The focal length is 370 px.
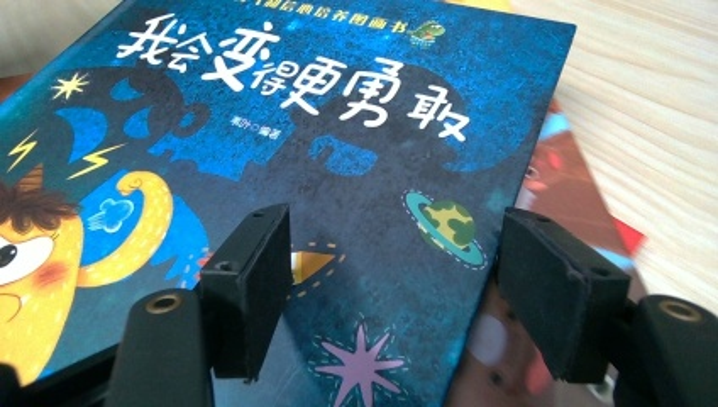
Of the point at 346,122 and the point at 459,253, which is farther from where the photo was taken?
the point at 346,122

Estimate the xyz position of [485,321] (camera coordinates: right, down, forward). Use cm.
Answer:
(3.1, 2.9, 8.9)

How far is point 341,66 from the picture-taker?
0.146 meters

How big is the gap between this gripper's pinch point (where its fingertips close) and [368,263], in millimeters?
22

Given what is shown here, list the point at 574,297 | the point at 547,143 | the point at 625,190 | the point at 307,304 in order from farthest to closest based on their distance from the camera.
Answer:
1. the point at 625,190
2. the point at 547,143
3. the point at 307,304
4. the point at 574,297

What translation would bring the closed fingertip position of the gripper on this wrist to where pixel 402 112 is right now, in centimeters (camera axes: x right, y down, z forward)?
(0.6, -3.8, 1.4)

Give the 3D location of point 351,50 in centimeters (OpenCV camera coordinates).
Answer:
(-0.3, -6.3, 15.2)

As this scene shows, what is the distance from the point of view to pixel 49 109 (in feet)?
0.513

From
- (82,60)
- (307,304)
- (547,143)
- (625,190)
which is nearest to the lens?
(307,304)

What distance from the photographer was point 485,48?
14.4 centimetres

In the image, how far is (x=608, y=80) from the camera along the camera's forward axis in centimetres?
17.2

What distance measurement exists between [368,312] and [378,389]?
0.016m

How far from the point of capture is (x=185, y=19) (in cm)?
17.8

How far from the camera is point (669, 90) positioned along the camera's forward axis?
6.46 inches

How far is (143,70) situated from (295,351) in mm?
147

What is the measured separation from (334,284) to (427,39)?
0.112 metres

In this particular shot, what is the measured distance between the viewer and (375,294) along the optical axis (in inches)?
3.51

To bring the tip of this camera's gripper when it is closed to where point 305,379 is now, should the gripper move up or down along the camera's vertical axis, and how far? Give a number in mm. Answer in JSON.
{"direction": "down", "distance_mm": 32}

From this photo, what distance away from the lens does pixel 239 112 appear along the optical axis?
0.136 metres

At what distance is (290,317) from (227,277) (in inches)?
1.14

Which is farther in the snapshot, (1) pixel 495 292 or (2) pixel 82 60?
(2) pixel 82 60

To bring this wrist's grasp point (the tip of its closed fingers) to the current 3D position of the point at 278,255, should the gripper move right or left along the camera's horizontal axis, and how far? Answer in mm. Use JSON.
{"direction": "left", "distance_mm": 27}

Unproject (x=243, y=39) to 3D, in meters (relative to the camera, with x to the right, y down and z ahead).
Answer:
(-0.052, -0.073, 0.165)

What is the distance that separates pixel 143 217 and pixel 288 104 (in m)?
0.062

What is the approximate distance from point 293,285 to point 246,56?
4.39 inches

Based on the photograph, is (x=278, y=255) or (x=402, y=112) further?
(x=402, y=112)

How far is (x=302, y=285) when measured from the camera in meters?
0.092
